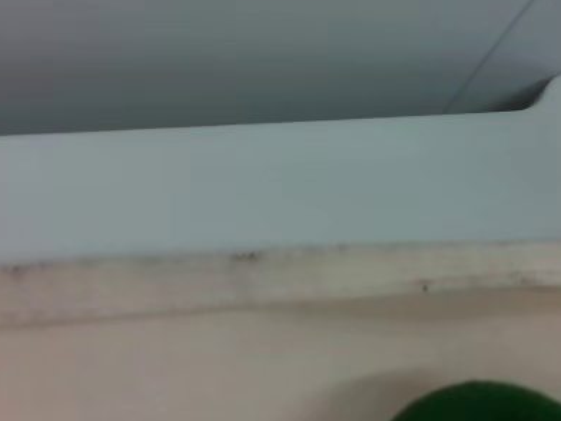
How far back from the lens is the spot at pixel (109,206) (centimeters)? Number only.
40
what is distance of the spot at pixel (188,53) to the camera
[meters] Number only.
0.40
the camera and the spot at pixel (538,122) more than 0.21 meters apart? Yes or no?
yes
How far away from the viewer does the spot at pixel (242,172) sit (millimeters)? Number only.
420
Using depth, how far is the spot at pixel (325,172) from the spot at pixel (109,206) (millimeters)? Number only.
107
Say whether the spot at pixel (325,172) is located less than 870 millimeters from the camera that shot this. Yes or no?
yes
